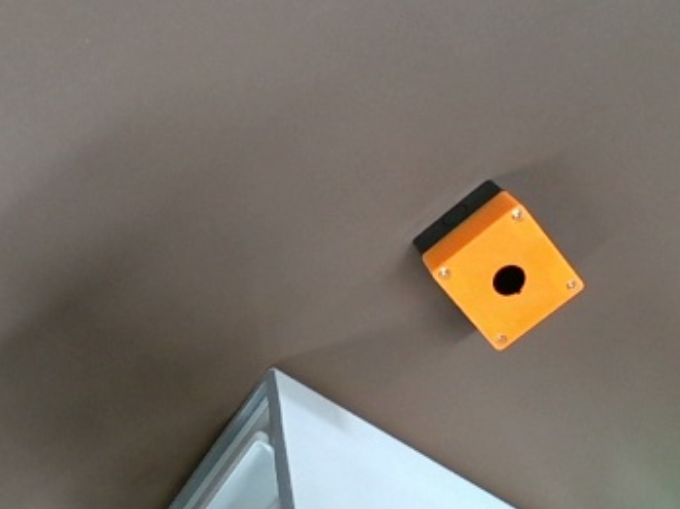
Prompt: I need the width of the orange box. Round it.
Response: ~7 cm

Prompt: Give me the range from the camera to the orange box. Round it.
Response: ~48 cm

